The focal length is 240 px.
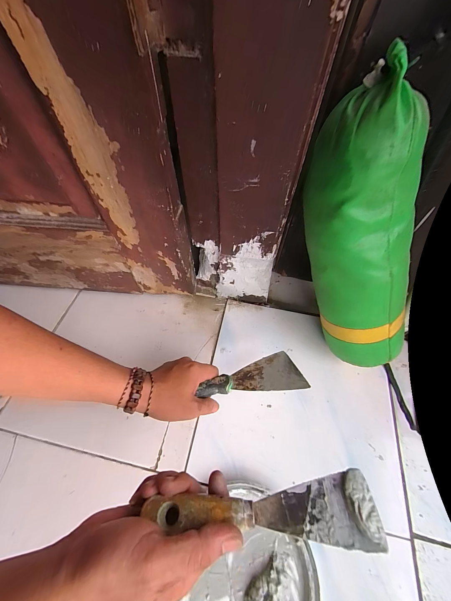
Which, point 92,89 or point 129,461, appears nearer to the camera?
point 92,89

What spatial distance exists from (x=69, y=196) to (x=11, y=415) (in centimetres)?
34.3

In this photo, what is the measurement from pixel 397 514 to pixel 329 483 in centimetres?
24.0

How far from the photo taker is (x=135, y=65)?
0.183 metres

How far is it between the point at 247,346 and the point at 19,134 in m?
0.406

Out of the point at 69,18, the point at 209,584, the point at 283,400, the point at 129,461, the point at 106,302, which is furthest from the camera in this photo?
the point at 106,302

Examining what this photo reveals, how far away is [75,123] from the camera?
0.221 meters

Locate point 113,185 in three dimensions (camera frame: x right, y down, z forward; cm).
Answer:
(-12.8, -13.2, 27.2)

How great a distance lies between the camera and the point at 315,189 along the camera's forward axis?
0.851 ft

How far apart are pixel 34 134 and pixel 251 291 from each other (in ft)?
1.206

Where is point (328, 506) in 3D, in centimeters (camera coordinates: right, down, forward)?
(7.9, 15.8, 18.2)

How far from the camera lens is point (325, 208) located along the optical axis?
258mm

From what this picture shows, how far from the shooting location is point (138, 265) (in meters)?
0.395

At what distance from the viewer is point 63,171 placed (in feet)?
0.906

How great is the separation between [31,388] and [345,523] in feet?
0.953

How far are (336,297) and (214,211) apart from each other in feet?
0.666

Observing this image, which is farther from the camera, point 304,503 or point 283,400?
point 283,400

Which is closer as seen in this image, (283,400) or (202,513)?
(202,513)

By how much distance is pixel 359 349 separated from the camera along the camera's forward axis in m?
0.352

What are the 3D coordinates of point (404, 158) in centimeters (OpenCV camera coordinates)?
(16.1, -12.7, 21.3)

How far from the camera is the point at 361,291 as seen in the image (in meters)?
0.293

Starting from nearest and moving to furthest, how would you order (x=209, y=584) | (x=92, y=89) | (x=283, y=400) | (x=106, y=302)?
(x=92, y=89) < (x=209, y=584) < (x=283, y=400) < (x=106, y=302)

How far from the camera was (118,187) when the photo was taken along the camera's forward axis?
27.3 centimetres
